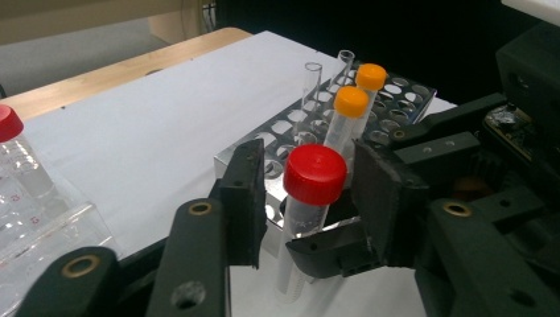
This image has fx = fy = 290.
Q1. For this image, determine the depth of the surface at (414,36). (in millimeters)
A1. Roughly 830 mm.

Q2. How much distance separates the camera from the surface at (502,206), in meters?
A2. The camera is 0.099 m from the surface at (502,206).

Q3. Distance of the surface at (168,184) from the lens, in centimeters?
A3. Approximately 28.1 cm.

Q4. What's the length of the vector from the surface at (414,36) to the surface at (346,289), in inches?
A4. About 32.8 in, straight-line.

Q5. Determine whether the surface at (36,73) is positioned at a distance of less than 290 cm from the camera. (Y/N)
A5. Y

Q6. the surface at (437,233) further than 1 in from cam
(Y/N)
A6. Y

